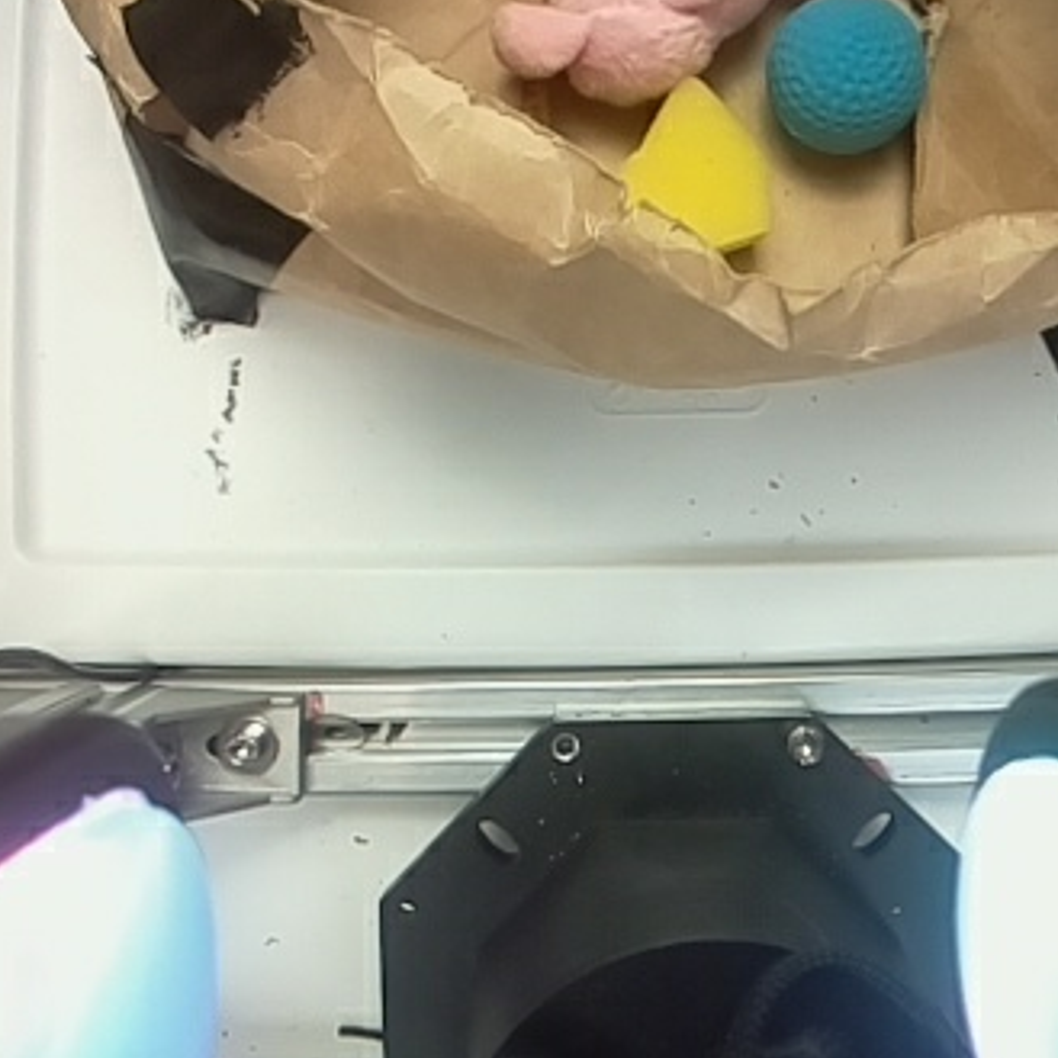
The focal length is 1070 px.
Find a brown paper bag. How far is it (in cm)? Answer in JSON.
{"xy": [432, 226], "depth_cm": 17.3}
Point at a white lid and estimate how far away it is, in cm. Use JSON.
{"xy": [660, 503], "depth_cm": 28.3}
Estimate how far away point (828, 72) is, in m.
0.256
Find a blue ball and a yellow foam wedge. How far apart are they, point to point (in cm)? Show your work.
Blue ball: at (844, 72), depth ≈ 25.5 cm
Yellow foam wedge: at (696, 165), depth ≈ 26.2 cm
Difference in the image plane ≈ 4.1 cm
Depth difference = 26.2 - 25.5 = 0.7 cm
Total distance = √(difference in the image plane² + depth difference²) = √(4.1² + 0.7²) = 4.2 cm
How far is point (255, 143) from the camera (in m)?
0.181
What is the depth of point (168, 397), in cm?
29.2
